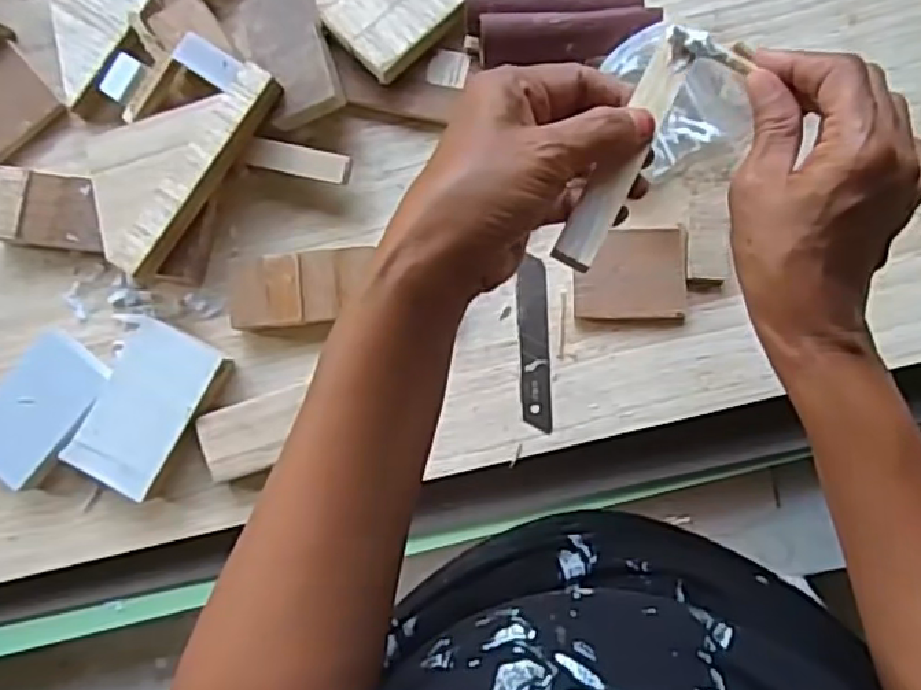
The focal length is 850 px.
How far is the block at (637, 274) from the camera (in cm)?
49.4
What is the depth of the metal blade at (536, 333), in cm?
49.7
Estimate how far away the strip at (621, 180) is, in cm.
33.8
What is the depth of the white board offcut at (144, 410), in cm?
48.5
